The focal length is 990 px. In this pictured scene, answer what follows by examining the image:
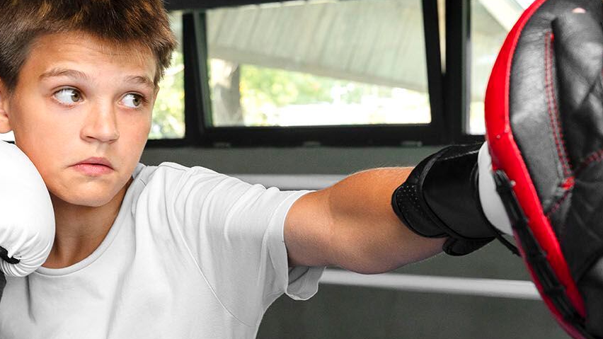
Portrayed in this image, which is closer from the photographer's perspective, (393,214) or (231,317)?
(393,214)

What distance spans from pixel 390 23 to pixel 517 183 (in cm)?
353

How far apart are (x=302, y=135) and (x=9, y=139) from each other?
2.86 meters

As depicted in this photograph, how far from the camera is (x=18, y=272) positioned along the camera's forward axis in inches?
50.2

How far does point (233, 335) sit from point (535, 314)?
2.47 metres

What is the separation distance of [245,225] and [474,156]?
0.43m

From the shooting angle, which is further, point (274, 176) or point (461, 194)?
point (274, 176)

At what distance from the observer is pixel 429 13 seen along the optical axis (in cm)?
400

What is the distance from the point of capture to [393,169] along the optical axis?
1138mm

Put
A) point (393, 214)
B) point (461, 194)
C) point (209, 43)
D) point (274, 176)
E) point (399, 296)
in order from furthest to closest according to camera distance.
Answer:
point (209, 43), point (399, 296), point (274, 176), point (393, 214), point (461, 194)

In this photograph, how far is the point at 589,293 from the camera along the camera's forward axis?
0.59 meters

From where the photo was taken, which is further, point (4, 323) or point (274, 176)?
point (274, 176)

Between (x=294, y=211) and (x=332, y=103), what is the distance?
10.1 ft

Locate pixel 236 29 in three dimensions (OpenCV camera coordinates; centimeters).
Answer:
(-28, -63, 459)

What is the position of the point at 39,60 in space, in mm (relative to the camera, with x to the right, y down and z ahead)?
(-344, -142, 1378)

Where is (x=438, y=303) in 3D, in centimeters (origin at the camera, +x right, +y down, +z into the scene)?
(53, 53, 381)

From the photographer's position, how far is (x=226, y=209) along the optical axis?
1279 millimetres

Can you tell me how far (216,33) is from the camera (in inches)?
184

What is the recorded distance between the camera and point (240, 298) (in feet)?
4.26

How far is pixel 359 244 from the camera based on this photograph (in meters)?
1.11

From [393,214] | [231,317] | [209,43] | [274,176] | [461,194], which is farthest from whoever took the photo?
[209,43]

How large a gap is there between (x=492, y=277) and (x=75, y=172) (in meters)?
2.54

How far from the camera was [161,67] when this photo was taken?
1.50 metres
